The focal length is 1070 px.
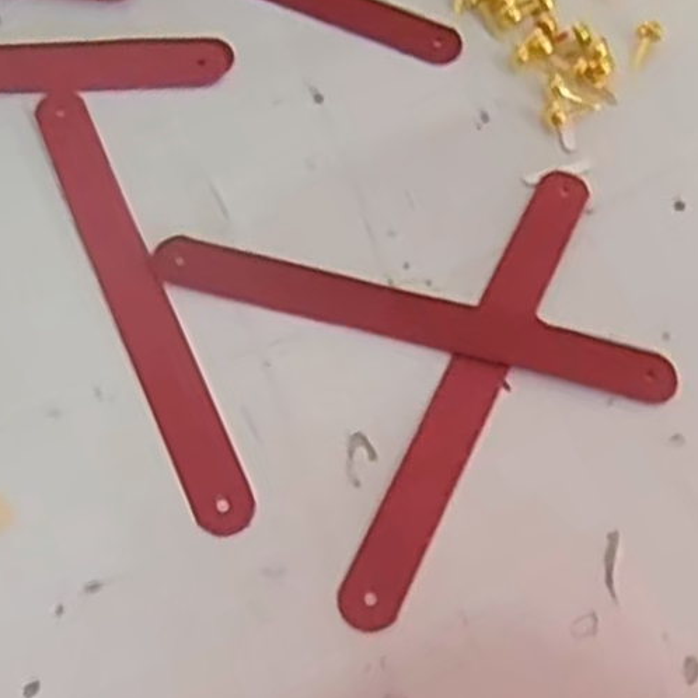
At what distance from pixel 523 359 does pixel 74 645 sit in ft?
0.403

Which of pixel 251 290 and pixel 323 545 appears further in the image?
pixel 251 290

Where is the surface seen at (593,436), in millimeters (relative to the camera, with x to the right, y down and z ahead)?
(58, 21, 258)

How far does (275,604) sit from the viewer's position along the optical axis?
238mm

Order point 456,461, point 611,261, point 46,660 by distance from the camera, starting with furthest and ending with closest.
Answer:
point 611,261, point 456,461, point 46,660

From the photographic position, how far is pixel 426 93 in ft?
0.985

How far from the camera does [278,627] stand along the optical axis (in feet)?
0.776

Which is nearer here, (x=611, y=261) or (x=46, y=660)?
(x=46, y=660)

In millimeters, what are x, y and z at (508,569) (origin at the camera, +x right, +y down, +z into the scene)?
(36, 49, 244)

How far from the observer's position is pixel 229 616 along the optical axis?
237 mm

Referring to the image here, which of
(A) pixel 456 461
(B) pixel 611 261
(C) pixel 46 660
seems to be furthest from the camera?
(B) pixel 611 261

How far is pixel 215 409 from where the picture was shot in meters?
0.257

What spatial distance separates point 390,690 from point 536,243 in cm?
11.9

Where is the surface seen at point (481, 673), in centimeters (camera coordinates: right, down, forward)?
(2.8, 6.9, 23.4)

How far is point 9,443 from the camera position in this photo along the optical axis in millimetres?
251

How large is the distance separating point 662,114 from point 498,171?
0.051 metres

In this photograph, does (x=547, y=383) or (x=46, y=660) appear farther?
(x=547, y=383)

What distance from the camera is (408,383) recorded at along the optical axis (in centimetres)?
26.1

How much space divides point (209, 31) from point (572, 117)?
0.106 metres

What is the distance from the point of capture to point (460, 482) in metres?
0.251

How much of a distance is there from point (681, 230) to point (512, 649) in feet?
0.395

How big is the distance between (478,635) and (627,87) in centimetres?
15.8

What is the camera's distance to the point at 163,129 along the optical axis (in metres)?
0.290
